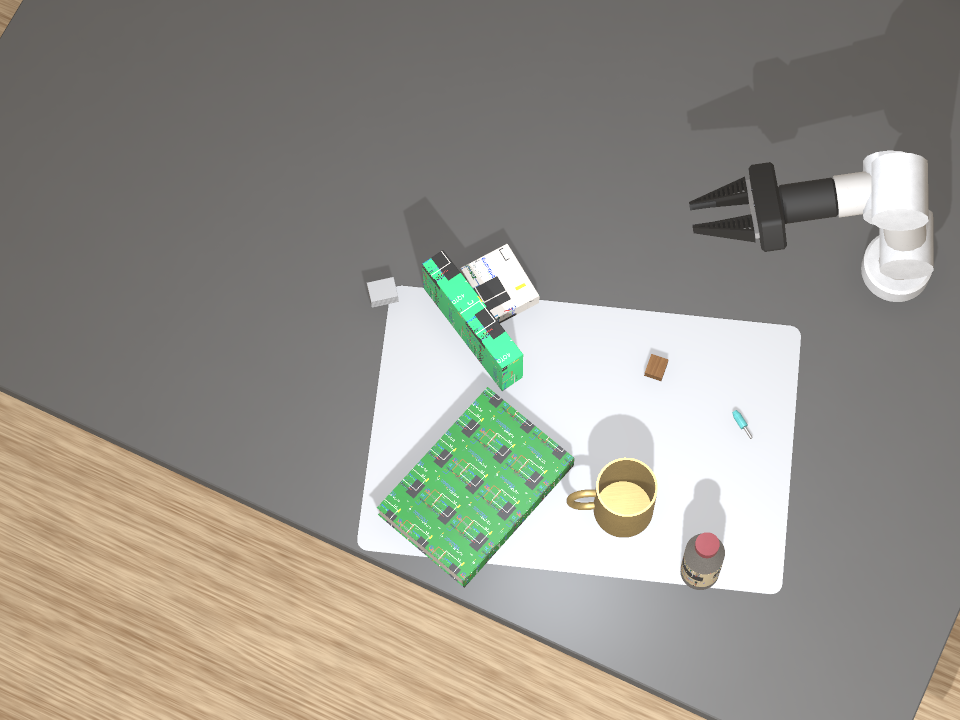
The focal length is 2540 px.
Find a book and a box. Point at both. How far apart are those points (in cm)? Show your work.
Book: pixel (475, 486), depth ≈ 327.9 cm
Box: pixel (472, 320), depth ≈ 329.3 cm
Difference across the image ≈ 21.5 cm
Depth difference = 329.3 - 327.9 = 1.4 cm
Total distance = √(difference across the image² + depth difference²) = √(21.5² + 1.4²) = 21.5 cm
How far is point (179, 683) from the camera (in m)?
3.960
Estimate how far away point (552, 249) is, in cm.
342.7
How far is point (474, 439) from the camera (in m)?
3.300
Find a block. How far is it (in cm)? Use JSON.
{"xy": [656, 367], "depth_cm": 335.4}
